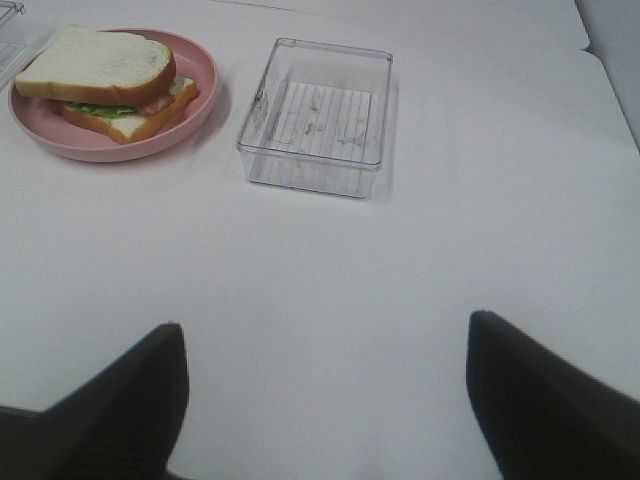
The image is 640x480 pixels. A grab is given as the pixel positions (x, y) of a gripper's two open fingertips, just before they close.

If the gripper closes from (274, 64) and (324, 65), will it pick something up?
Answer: No

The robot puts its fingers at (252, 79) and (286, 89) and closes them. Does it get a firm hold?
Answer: Yes

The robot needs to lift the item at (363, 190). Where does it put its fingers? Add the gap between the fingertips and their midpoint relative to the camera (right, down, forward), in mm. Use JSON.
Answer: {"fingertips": [[248, 94], [280, 98]], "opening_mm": 35, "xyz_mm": [-59, -134, 534]}

